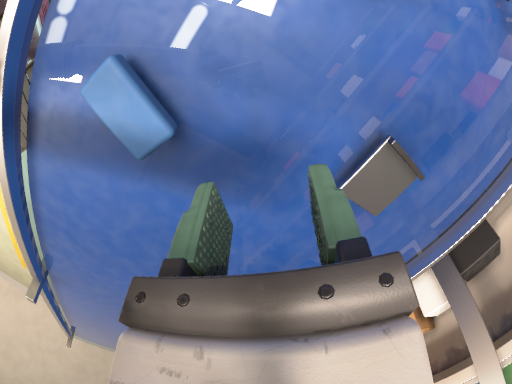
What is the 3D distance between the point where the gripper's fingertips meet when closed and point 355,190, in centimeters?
24.5

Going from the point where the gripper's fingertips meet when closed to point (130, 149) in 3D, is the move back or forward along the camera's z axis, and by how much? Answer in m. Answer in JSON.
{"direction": "forward", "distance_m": 0.106}

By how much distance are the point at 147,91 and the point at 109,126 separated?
60mm

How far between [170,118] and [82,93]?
112 mm

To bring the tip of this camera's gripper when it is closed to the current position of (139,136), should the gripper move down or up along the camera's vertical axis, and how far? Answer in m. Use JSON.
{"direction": "up", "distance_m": 0.066}

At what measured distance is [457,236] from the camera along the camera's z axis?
1.529 feet

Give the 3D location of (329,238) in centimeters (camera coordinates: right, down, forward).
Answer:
(2.7, 1.7, 7.8)

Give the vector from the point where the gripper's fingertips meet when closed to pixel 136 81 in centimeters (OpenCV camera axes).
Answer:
(-13.1, -12.0, 6.6)

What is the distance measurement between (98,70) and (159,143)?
111mm

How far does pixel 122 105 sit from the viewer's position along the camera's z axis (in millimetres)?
203

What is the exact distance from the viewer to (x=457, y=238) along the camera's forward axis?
46.4cm

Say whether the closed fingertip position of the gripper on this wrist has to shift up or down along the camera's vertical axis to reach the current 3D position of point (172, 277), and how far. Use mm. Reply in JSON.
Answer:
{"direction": "down", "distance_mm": 26}

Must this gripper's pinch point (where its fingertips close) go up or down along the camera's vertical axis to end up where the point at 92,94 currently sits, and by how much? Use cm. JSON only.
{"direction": "up", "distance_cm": 11.0}

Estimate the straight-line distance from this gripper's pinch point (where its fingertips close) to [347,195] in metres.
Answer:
0.24

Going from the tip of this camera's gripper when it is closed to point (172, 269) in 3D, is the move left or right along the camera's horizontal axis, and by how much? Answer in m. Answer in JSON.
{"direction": "left", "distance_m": 0.038}

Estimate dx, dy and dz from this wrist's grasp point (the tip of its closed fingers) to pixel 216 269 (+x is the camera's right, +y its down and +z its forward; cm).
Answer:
(-2.5, 3.4, -2.6)

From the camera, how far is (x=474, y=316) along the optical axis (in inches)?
19.28

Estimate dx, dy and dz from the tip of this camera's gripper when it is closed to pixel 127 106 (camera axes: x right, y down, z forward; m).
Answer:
(-0.143, -0.095, 0.074)

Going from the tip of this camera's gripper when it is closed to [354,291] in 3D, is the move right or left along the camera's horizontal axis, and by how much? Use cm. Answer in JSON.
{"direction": "right", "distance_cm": 2.1}

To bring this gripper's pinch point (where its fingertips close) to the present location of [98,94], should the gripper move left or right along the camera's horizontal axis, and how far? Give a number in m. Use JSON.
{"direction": "left", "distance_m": 0.176}
